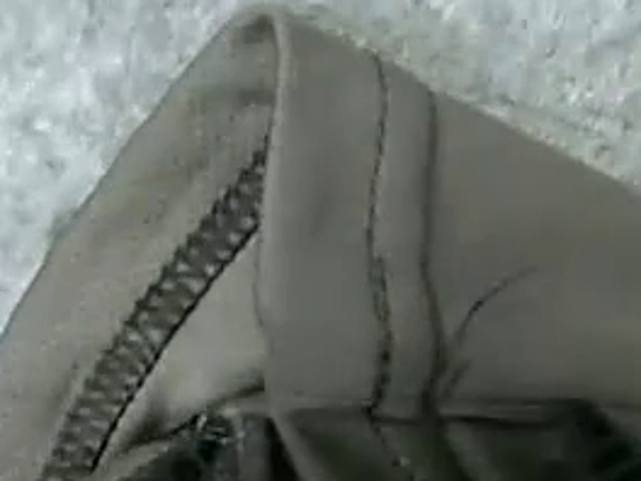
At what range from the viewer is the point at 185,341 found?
12.5 cm

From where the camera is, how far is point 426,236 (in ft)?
0.411

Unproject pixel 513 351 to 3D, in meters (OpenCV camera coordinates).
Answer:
(0.023, 0.013, 0.129)

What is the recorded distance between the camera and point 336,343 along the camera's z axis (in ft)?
0.408

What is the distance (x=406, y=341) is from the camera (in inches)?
4.98

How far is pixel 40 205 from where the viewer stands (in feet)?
0.424

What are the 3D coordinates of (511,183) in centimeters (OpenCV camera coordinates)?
(2.2, -0.6, 12.6)

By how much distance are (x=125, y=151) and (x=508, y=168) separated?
1.71 inches

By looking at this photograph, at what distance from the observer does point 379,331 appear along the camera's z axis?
125 millimetres

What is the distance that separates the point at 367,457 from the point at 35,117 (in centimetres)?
5.4

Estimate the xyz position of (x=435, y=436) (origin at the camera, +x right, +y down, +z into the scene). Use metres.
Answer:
(0.014, 0.023, 0.130)

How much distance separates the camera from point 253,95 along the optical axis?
0.122 meters

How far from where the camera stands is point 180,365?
125mm

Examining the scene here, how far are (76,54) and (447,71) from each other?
4.3cm

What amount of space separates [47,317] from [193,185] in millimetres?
22

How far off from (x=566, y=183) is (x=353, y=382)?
0.110 feet

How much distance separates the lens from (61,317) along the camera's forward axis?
124 mm
